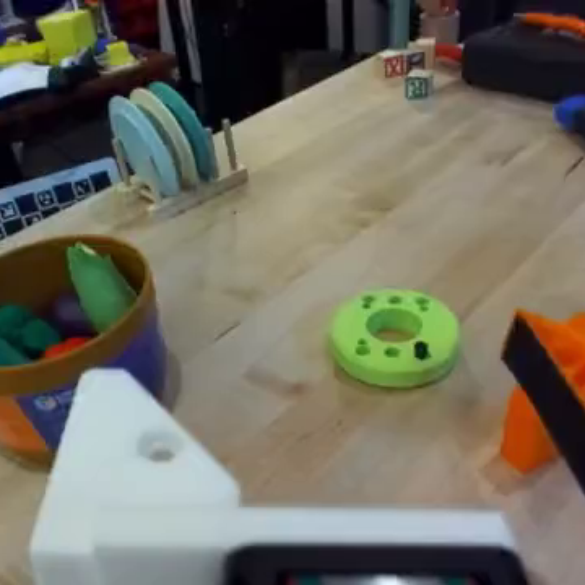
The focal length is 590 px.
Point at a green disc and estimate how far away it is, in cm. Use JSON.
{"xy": [394, 327], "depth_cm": 43.6}
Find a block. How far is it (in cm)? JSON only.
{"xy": [420, 78], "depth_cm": 79.4}
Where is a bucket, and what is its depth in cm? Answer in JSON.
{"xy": [18, 395], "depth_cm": 32.1}
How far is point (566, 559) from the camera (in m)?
0.291
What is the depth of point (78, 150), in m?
1.677
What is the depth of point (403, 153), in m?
0.681
